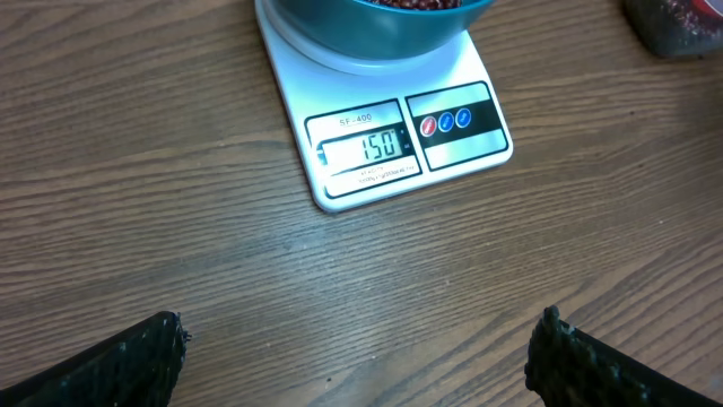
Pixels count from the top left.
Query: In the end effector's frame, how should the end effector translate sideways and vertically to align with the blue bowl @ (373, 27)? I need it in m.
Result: right by 0.006 meters and up by 0.071 meters
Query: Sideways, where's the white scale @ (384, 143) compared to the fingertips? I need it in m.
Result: right by 0.015 meters
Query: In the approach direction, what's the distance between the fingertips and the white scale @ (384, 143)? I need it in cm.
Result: 17.1 centimeters
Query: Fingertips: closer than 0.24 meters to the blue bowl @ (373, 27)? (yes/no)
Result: yes
